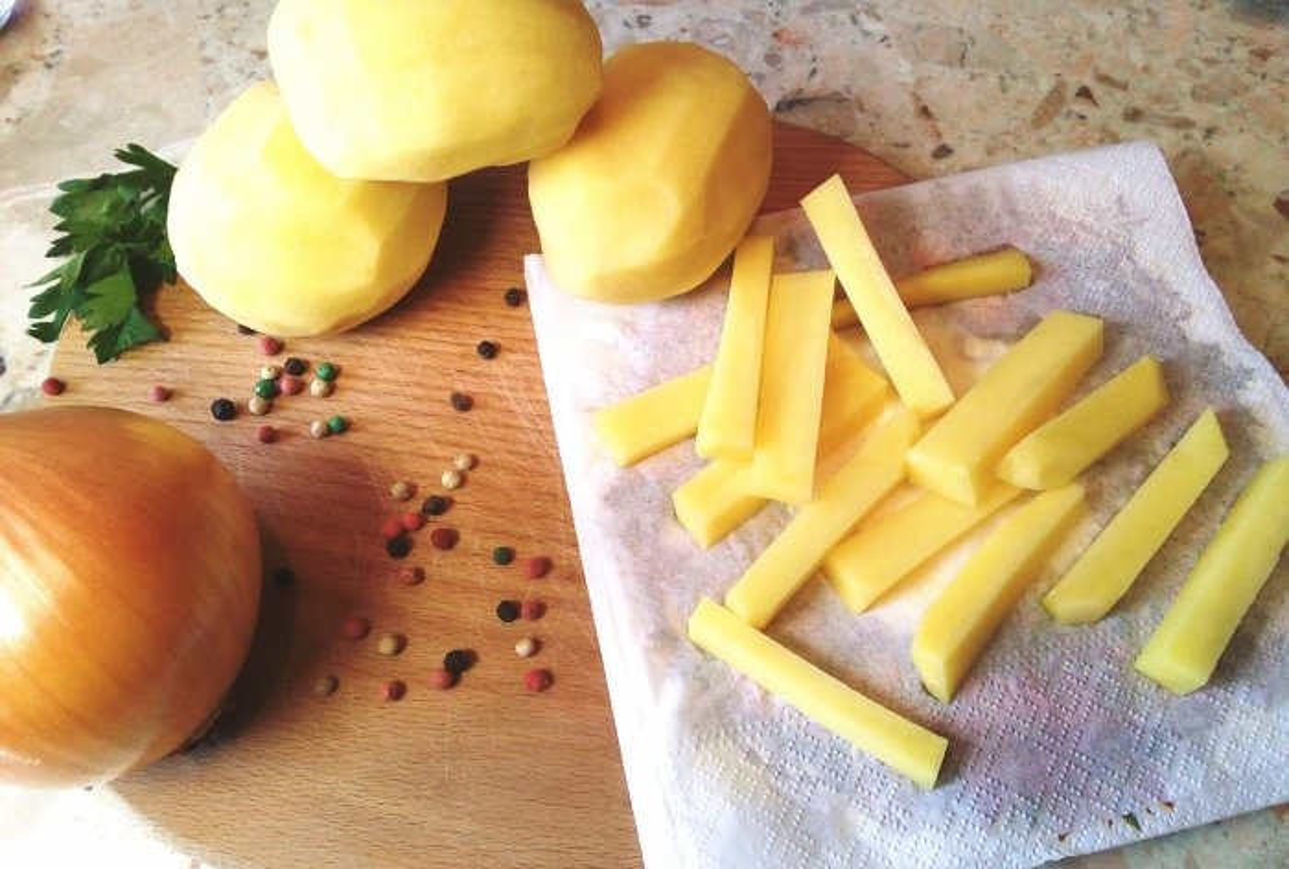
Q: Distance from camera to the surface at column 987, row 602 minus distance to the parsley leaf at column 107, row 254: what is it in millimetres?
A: -72 millimeters
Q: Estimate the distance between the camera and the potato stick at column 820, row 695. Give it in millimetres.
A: 360 millimeters
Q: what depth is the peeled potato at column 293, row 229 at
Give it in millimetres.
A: 400 millimeters
